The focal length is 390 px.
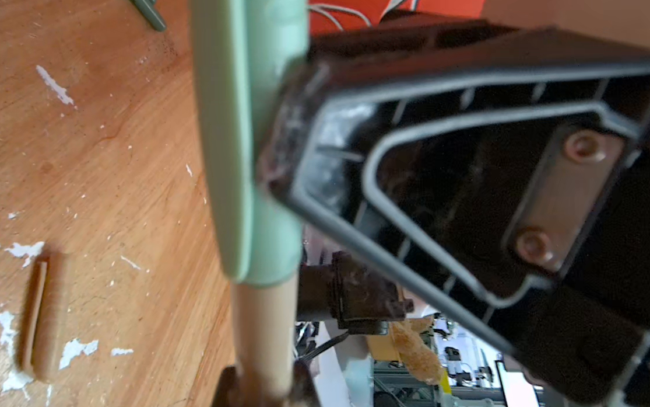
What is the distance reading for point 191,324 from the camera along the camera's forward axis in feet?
1.037

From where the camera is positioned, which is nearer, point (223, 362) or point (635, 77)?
point (635, 77)

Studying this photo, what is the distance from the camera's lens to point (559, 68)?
71 millimetres

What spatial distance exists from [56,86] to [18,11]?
0.138ft

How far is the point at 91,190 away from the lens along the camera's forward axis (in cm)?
22.7

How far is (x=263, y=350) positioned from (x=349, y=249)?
0.021m

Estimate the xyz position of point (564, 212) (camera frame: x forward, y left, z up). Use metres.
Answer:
(0.091, -0.048, -0.001)

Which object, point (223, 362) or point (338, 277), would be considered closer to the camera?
point (223, 362)

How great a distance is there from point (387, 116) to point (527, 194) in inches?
1.86

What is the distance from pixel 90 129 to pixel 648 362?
265 mm

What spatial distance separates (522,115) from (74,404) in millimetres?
244

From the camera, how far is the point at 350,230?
6.1cm

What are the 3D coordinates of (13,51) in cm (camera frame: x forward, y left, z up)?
(18.1, 16.9, 7.6)

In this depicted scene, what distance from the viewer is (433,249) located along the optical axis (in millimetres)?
75

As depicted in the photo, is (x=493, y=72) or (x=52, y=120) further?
(x=52, y=120)

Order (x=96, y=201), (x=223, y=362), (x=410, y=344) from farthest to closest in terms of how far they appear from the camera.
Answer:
(x=410, y=344), (x=223, y=362), (x=96, y=201)

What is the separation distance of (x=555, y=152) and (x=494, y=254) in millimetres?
23

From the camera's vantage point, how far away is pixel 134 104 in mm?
273

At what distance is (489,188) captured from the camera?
93 millimetres

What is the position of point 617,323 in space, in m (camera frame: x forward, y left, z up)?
(0.096, -0.059, -0.022)

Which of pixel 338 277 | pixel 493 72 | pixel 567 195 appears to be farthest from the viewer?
pixel 338 277

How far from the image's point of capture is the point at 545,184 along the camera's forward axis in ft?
0.300

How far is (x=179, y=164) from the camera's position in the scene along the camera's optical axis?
0.323 meters
